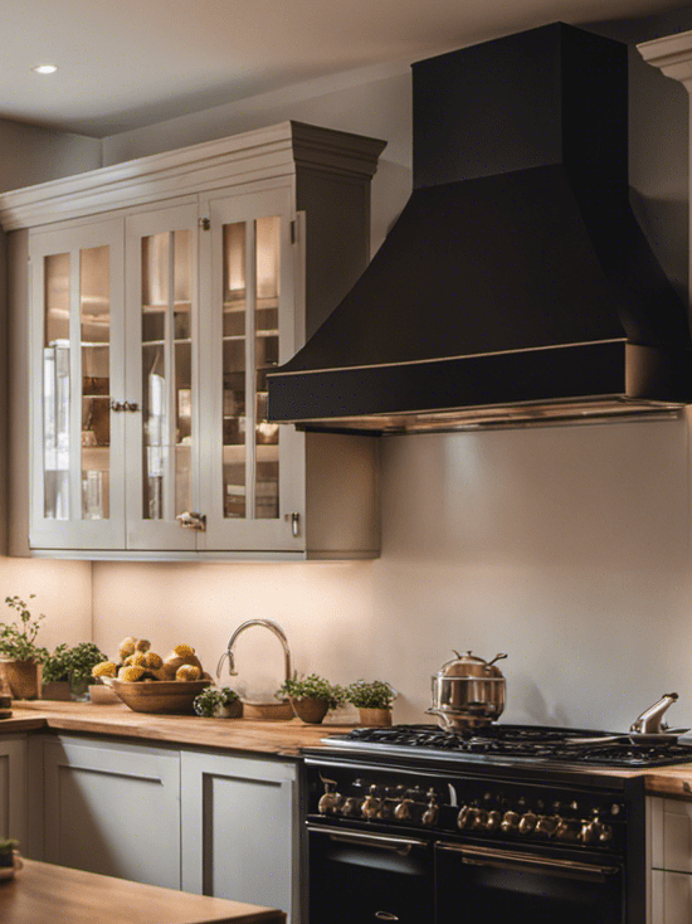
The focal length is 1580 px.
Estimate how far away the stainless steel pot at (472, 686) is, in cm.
427.3
